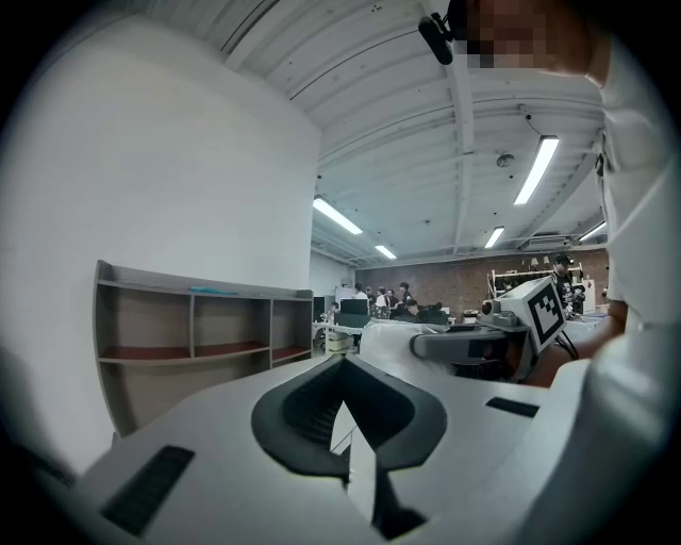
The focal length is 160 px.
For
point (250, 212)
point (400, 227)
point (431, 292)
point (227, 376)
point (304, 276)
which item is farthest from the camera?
point (431, 292)

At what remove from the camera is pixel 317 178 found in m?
2.084

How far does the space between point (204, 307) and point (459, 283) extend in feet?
18.280

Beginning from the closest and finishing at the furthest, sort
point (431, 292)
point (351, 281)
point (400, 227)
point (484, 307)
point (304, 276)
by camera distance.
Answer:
1. point (484, 307)
2. point (304, 276)
3. point (400, 227)
4. point (431, 292)
5. point (351, 281)

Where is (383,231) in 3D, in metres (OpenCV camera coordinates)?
(1.048, -1.007, 3.785)

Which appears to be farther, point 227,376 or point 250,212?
point 250,212

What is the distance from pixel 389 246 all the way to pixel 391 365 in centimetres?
465.8

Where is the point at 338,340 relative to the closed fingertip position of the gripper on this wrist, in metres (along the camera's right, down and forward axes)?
(-0.048, 1.449, 3.295)

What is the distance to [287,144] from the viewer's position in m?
0.960

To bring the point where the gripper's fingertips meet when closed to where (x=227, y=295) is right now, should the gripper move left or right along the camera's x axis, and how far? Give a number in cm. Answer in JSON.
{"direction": "left", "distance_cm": 41.8}

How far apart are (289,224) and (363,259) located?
153.59 inches

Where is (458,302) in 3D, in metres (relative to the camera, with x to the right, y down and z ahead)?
(3.550, 0.917, 4.188)

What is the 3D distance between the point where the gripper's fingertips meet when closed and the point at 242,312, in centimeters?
73.9

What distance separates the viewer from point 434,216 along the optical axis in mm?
2964

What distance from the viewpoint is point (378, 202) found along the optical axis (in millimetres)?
2703

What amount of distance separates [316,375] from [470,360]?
0.166 m

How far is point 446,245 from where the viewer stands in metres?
3.981

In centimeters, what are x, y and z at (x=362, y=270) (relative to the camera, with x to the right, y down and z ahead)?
(71.4, -5.6, 525.3)

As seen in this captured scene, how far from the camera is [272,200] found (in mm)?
857

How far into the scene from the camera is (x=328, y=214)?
87.02 inches

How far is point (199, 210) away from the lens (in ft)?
1.726

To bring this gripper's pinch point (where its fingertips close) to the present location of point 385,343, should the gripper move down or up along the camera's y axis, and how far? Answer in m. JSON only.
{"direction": "down", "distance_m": 0.034}

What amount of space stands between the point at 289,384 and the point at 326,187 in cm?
263.5

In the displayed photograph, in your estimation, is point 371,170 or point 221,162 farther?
point 371,170

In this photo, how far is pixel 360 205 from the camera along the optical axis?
2821 mm

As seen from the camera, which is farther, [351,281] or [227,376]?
[351,281]

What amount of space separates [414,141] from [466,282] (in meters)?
4.450
